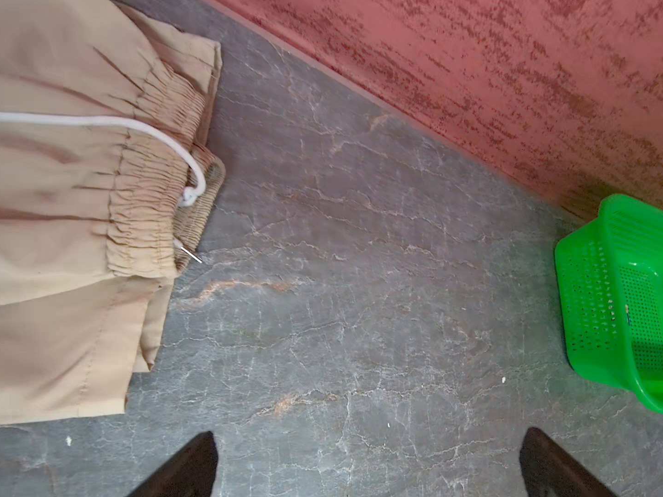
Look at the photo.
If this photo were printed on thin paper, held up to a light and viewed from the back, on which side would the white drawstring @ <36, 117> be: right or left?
right
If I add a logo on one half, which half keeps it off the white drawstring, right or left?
right
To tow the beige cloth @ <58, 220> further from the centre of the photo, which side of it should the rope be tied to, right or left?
left
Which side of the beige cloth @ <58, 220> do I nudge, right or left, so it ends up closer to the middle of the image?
left
